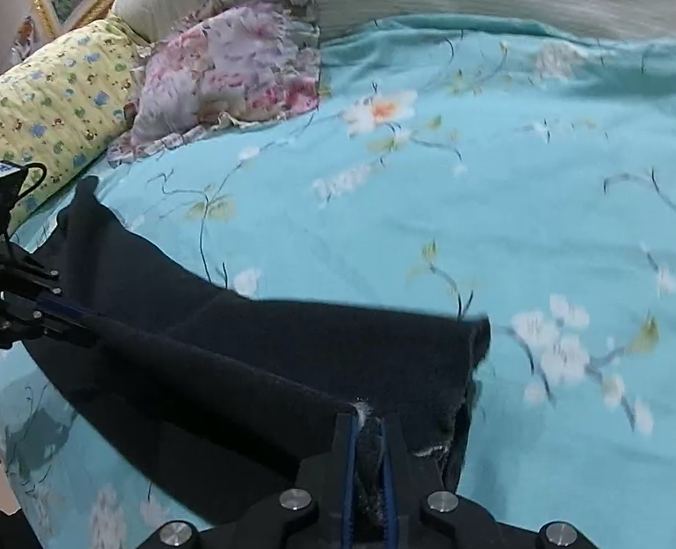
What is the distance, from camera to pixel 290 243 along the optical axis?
12.58 inches

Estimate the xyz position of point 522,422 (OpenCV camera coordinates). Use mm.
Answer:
(83, 65, 151)

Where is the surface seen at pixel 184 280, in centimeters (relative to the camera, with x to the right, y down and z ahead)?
(-12.8, 0.2, 30.6)

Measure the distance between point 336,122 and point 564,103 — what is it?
0.28 m

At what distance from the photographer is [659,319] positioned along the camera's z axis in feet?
0.52

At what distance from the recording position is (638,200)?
220mm

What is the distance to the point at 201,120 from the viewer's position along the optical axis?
23.52 inches

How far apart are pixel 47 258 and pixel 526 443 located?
2.027 ft

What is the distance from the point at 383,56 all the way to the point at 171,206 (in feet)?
1.16

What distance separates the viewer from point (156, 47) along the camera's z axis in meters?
0.64

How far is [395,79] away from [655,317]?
1.474 ft

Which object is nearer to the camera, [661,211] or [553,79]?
[661,211]

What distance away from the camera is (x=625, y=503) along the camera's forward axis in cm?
10.3

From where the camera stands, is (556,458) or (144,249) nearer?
(556,458)

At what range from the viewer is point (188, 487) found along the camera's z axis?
17.7cm

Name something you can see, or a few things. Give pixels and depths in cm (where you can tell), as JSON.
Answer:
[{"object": "yellow pillow", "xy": [49, 100]}, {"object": "pink floral pillow", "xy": [235, 70], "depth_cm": 53.7}, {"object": "pants", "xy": [257, 365]}]

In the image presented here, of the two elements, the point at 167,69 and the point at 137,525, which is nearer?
the point at 137,525

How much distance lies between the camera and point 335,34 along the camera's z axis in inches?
21.14
